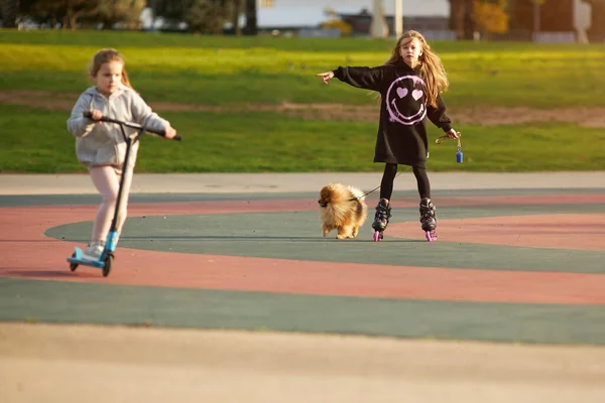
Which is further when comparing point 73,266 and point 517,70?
point 517,70

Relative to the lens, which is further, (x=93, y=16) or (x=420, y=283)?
(x=93, y=16)

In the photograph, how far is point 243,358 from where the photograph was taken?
7922 millimetres

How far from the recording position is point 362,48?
57625 mm

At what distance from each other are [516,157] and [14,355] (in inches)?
1001

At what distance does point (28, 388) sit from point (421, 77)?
26.0 ft

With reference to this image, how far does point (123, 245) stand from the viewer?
1409 cm

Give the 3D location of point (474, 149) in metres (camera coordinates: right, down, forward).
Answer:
(3.81, -1.15, 33.56)

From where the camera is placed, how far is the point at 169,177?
2600 cm

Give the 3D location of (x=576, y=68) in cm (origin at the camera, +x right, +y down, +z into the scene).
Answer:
(990, -483, 5472)

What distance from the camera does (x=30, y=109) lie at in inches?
1534

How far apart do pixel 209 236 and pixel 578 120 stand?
26.8 metres

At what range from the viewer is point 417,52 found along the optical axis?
14.2 m

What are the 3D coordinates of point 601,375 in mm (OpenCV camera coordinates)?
(1491, 867, 7543)

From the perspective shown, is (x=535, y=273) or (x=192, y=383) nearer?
(x=192, y=383)

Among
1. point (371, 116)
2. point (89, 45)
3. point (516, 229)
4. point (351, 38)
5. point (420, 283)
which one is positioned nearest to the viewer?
point (420, 283)

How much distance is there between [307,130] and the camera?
3644cm

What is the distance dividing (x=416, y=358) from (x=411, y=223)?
9.09m

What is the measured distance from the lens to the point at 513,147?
34.4m

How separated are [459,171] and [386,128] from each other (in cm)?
1487

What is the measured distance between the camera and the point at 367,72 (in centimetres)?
1416

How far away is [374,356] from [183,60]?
141ft

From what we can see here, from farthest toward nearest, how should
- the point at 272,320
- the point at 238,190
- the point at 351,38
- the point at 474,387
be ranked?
the point at 351,38 → the point at 238,190 → the point at 272,320 → the point at 474,387
